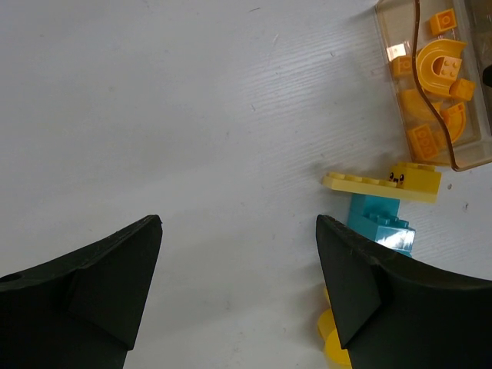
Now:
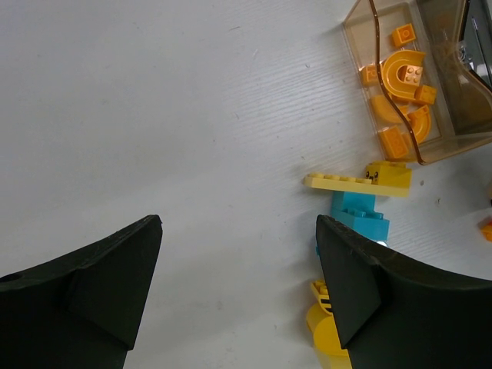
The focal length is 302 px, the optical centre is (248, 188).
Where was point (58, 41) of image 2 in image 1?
[62, 19]
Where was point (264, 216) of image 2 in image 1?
[278, 216]
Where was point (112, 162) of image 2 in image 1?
[119, 153]
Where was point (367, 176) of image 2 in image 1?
[391, 178]
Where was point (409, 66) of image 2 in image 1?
[446, 58]
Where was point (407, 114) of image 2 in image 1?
[439, 112]
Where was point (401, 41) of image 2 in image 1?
[440, 29]
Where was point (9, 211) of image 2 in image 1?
[13, 201]
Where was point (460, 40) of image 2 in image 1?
out of view
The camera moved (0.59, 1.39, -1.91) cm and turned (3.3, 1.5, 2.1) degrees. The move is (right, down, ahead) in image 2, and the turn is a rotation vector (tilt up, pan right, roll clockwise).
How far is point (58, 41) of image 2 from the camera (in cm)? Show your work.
In image 1: (62, 19)
Lens distortion: small
Corrected for the turn = (62, 19) rotated by (-3.3, -1.5, -2.1) degrees = (51, 45)
Shift in x = 51 - 58 = -7 px, too small to triangulate
Depth by eye ~ 29.4 cm
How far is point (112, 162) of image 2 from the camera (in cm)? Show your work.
In image 1: (119, 153)
Lens distortion: small
Corrected for the turn = (119, 153) rotated by (-3.3, -1.5, -2.1) degrees = (109, 175)
Shift in y = 175 - 162 = 13 px
Pixels from centre = 175 - 188 = -13 px
Depth = (focal length * move down - pixels from centre * move ahead) / shift = (302 * 1.39 - (-13) * (-1.91)) / 13 = (419.78 - 24.83) / 13 = 394.95 / 13 = 30.4 cm
